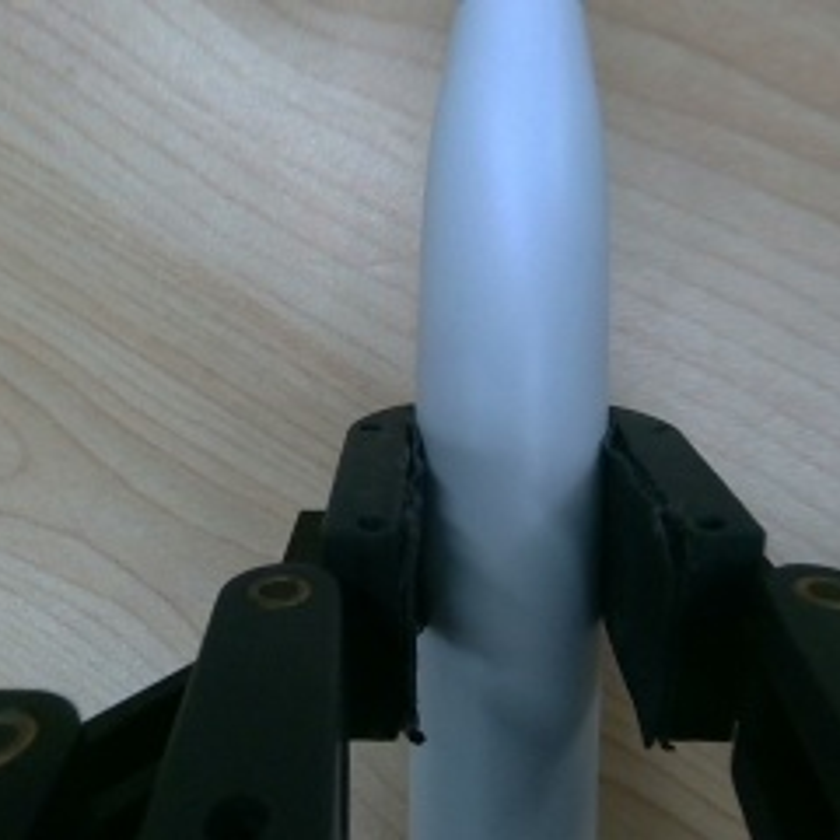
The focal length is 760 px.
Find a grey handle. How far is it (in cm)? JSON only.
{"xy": [512, 264], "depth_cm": 8.7}
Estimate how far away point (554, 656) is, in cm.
9.0
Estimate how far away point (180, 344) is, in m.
0.13
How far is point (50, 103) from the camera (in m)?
0.13
